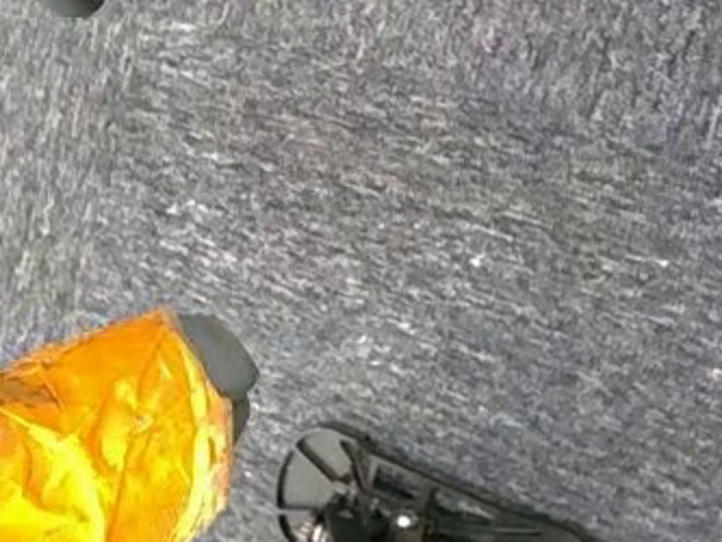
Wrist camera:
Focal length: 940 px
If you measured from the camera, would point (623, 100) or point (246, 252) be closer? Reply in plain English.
Comparing point (623, 100) and point (246, 252), the smaller distance from the camera belongs to point (623, 100).
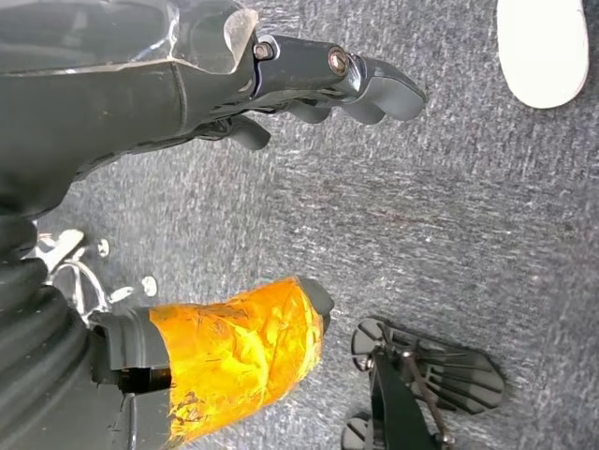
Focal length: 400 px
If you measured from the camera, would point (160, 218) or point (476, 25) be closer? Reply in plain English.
Comparing point (160, 218) and point (476, 25), the smaller distance from the camera belongs to point (476, 25).
